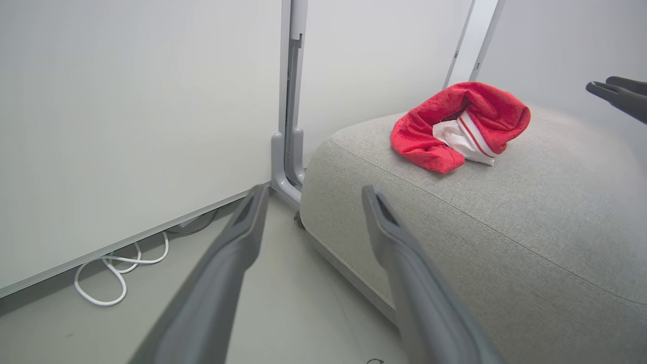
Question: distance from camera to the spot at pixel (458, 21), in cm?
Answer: Approx. 117.4 cm

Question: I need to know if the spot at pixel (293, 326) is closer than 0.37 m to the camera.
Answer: Nope

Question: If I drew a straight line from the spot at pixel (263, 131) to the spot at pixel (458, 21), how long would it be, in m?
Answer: Approx. 1.148 m

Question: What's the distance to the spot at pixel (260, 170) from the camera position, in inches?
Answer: Approx. 29.0 in

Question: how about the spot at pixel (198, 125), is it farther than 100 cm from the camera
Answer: Nope

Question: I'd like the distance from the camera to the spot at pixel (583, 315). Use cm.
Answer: Approx. 24.0 cm

